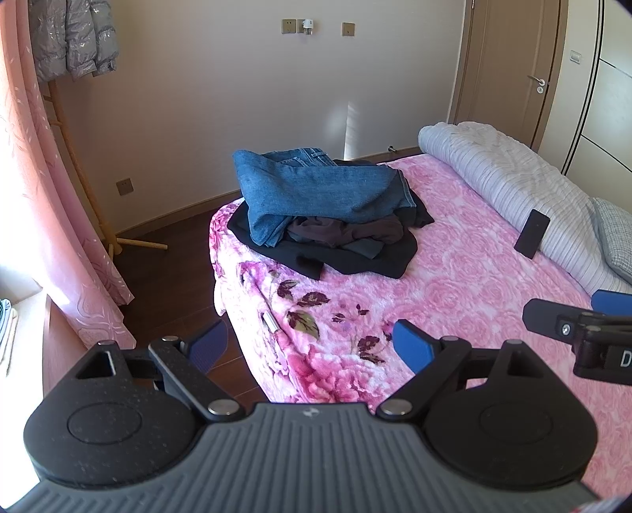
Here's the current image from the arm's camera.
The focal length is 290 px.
Query: i need the depth for the spot at (435, 287)
Don't use digits.
Result: Sixty-six centimetres.
Query: Is it the spot at (523, 223) or the spot at (464, 81) that's farther from the camera?
Result: The spot at (464, 81).
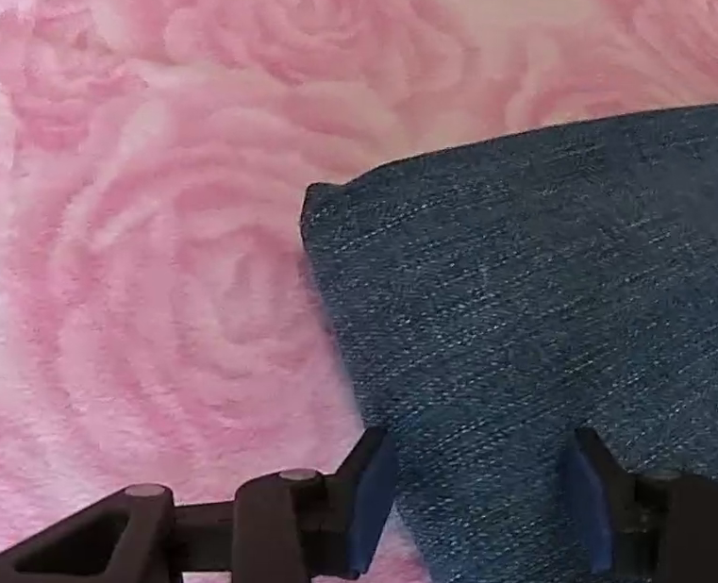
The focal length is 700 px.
Query: i need the depth for the spot at (135, 497)
Don't use digits.
Result: Ten centimetres.
Query: Is it the spot at (662, 73) or the spot at (472, 502) that's farther from the camera?
Result: The spot at (662, 73).
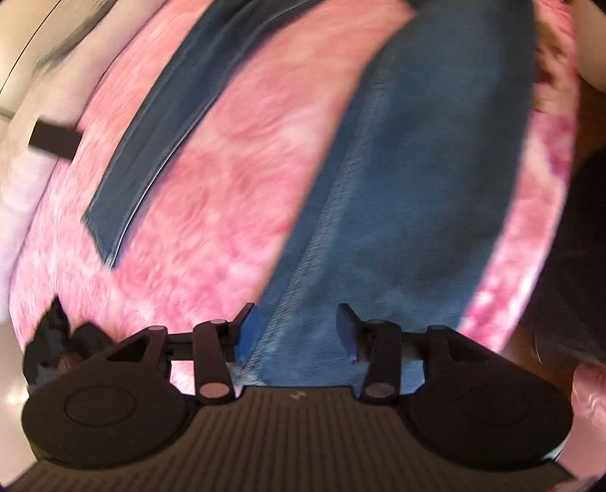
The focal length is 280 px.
Query: i need the depth for the spot at (265, 60)
Don't use digits.
Result: Twenty-nine centimetres.
Query: Is it the spot at (410, 254) or the spot at (180, 324) that's farther from the camera?
Result: The spot at (180, 324).
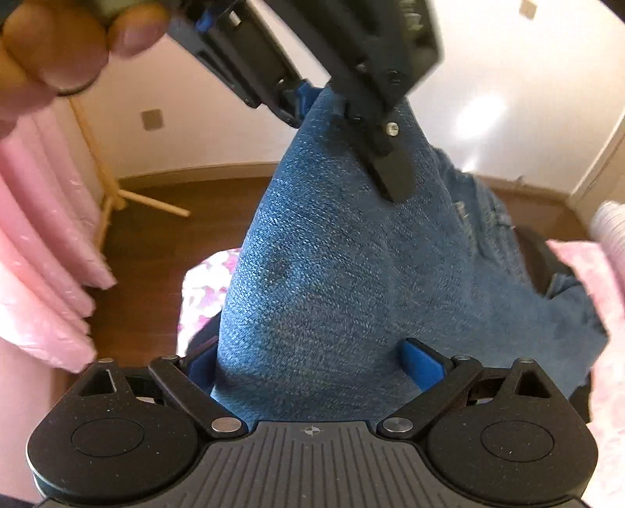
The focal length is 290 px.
Query: i need the depth for the spot at (129, 159)
Don't use digits.
Result: One hundred one centimetres.
Query: Is it the spot at (97, 204) or the spot at (452, 339) that's farther from the camera?
Result: The spot at (97, 204).
